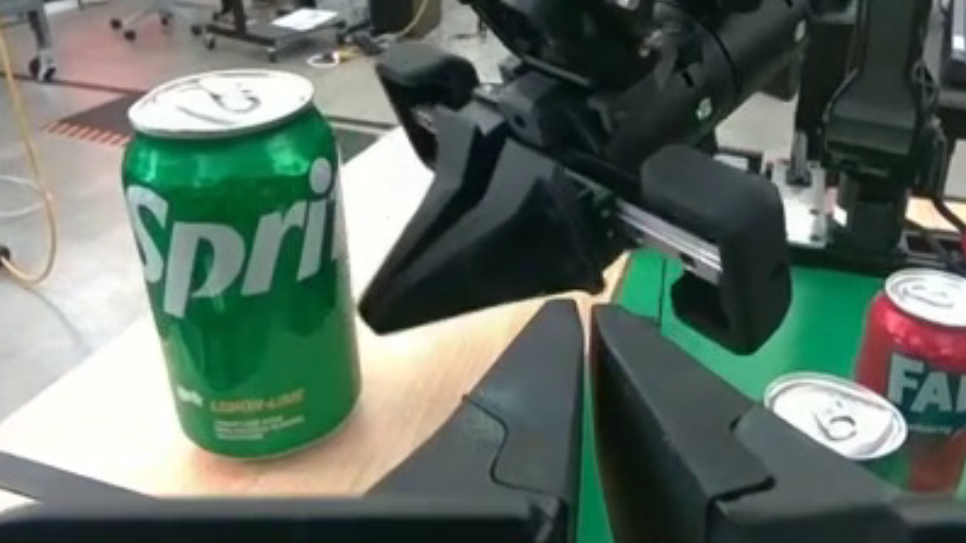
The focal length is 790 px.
est. length of the green can seen at (x=232, y=154) (centimeters) = 13.1
the green can seen at (x=232, y=154) camera distance (centimeters) = 23.1
the green can seen at (x=232, y=154)_width (centimeters) = 6.0
